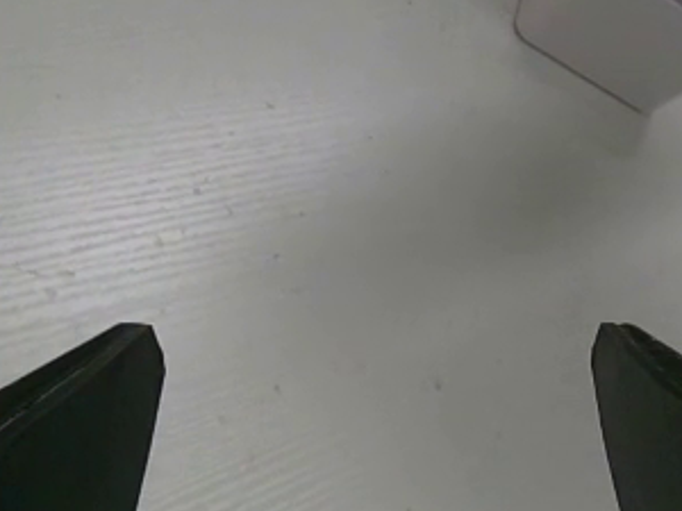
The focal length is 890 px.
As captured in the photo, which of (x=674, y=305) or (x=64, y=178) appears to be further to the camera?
(x=674, y=305)

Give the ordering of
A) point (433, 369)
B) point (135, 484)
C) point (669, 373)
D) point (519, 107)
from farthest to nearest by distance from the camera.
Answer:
point (519, 107)
point (433, 369)
point (135, 484)
point (669, 373)

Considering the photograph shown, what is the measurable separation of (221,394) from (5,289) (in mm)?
80

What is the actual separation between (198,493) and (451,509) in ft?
0.327

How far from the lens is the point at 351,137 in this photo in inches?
14.84

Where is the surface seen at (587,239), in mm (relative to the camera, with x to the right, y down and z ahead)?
(117, -8, 415)

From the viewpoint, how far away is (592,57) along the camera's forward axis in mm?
428

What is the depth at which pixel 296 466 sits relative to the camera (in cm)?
32.4

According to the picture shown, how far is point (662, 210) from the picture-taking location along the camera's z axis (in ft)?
1.450

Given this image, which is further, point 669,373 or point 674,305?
point 674,305

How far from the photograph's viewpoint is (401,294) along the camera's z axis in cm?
36.4

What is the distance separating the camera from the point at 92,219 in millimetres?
321

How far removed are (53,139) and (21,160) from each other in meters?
0.014

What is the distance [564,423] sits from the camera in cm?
37.8

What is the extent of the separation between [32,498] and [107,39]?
0.889 ft

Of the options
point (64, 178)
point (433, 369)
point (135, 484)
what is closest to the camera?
point (135, 484)

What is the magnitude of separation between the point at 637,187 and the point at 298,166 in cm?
18.3

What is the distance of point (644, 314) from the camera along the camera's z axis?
41.6 cm

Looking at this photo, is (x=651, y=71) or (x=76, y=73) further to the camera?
(x=651, y=71)

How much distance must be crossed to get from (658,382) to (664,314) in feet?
1.094

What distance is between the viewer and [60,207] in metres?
0.318

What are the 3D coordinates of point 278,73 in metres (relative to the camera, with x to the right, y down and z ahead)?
(-0.025, -0.075, 0.371)

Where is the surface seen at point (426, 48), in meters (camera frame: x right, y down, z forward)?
(0.040, -0.096, 0.408)
